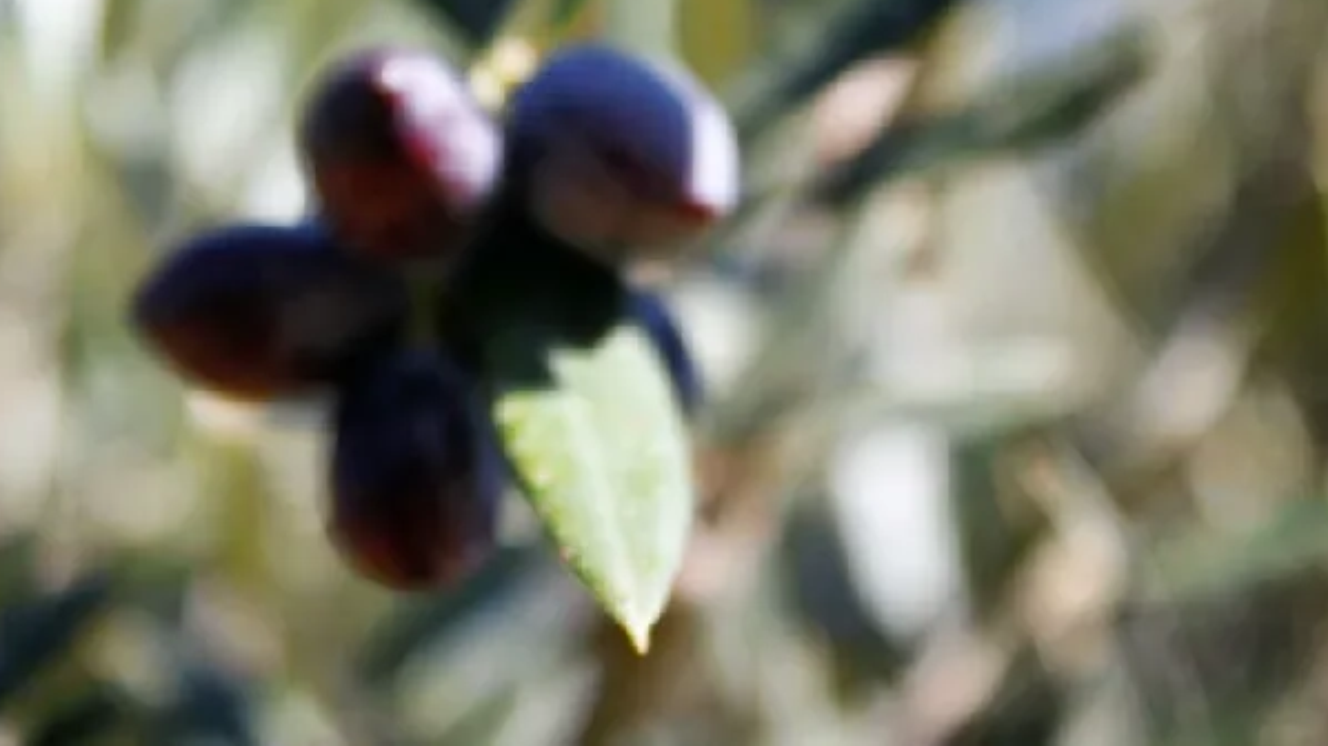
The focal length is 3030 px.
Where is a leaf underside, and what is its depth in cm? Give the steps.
Position in the image: (591, 429)
Opposite edges: (529, 260), (645, 647)
Apparent size = √((645 - 529)² + (647 - 260)²) = 404 px
Actual size ≈ 3.0 cm
Depth = focal length × actual size / apparent size = 3030 × 3.0 / 404 = 22.5 cm
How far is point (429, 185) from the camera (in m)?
0.246
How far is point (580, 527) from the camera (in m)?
0.213
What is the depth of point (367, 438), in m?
0.253
